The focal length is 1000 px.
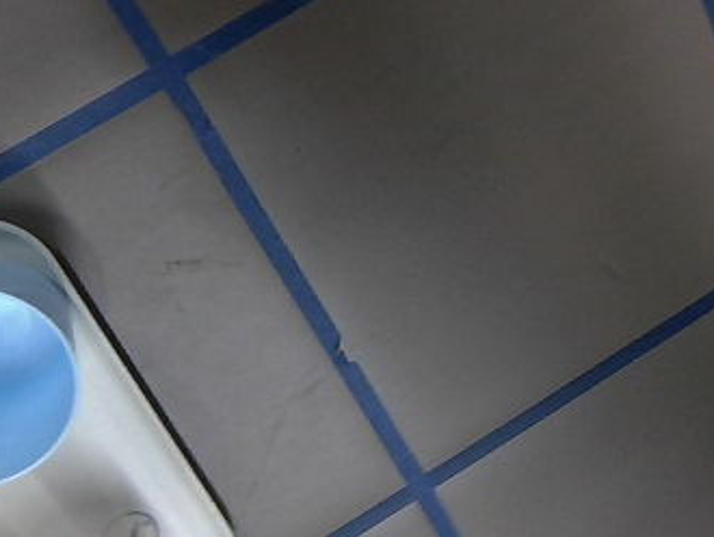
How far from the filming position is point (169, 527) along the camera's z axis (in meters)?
0.484

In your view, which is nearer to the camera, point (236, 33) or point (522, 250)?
point (236, 33)

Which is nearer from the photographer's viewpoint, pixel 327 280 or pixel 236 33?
pixel 236 33

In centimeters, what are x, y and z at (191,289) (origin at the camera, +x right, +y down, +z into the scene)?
(-7.5, 0.9, 46.3)

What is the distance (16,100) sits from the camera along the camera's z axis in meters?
0.428

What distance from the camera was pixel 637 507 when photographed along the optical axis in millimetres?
541

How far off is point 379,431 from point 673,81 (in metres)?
0.226

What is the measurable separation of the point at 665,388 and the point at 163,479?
0.262 metres

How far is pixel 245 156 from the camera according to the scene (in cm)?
45.3

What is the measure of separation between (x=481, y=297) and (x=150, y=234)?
161 millimetres

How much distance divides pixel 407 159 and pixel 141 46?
127 mm

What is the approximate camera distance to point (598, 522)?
1.768 ft

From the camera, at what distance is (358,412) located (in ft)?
1.622

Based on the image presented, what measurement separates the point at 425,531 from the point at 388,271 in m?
0.141

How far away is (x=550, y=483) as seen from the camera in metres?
0.527

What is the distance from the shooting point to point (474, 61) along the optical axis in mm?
463

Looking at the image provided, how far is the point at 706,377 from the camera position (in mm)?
530

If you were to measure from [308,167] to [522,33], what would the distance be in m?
0.118

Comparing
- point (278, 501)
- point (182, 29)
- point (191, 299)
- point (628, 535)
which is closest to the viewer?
point (182, 29)

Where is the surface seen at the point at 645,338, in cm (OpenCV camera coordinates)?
(15.2, 3.7, 51.8)

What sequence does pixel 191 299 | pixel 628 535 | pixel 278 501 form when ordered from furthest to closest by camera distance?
pixel 628 535
pixel 278 501
pixel 191 299

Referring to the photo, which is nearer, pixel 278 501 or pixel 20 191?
pixel 20 191

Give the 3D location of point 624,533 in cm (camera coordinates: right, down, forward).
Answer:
(14.7, 14.6, 54.4)
